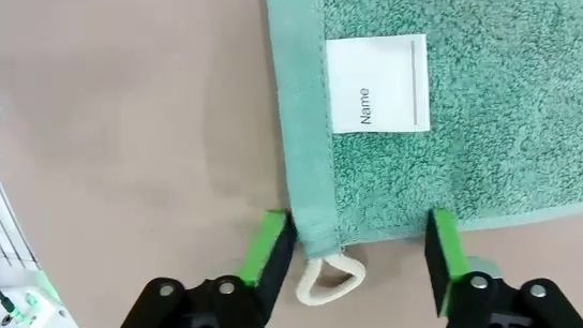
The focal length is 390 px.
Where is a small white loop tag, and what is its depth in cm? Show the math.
Location: (313, 296)
Edge pixels: (297, 285), (365, 272)
Size in pixels = √((365 - 297)² + (285 - 272)²) = 69 px
Real size ≈ 2.9 cm
Depth = focal length × real size / size in pixels = 390 × 2.9 / 69 = 16.4 cm
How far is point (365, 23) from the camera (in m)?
0.119
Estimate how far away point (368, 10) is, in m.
0.117
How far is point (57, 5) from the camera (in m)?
0.108
